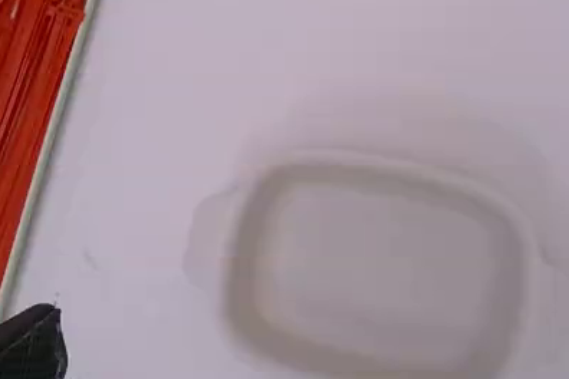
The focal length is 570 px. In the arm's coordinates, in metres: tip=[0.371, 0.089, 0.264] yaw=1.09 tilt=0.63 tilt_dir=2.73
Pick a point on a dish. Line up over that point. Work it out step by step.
Dish: at (374, 264)
Where the gripper would land: (358, 254)
Gap right in the image ≈ 0.010 m
Gap up in the image ≈ -0.007 m
Image right, in the arm's axes = (cos(yaw), sin(yaw)) = (cos(1.09), sin(1.09)) = (0.462, 0.887)
Image up, in the arm's axes = (-sin(yaw), cos(yaw)) = (-0.887, 0.462)
Move = gap right * image right + gap up * image up = 0.010 * (0.462, 0.887) + (-0.007) * (-0.887, 0.462) = (0.011, 0.006) m
New position = tip + move = (0.371, 0.089) + (0.011, 0.006) = (0.382, 0.095) m
Distance to move = sqrt(0.011^2 + 0.006^2) = 0.013 m
Lined up before the move (within 0.02 m)? 0.013 < 0.02, so yes
